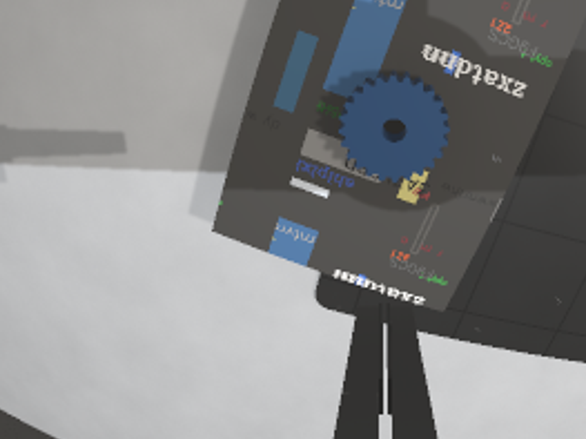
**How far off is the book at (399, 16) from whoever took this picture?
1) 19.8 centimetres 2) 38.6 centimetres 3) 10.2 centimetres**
1) 19.8 centimetres

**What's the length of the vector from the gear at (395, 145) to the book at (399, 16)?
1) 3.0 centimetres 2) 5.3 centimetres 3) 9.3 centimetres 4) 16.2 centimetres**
2) 5.3 centimetres

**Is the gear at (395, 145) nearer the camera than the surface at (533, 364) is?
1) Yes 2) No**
1) Yes

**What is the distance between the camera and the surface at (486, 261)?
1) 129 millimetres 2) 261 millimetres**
2) 261 millimetres

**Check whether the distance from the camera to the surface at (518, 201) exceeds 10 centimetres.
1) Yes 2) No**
1) Yes

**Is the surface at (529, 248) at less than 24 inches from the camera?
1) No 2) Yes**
2) Yes

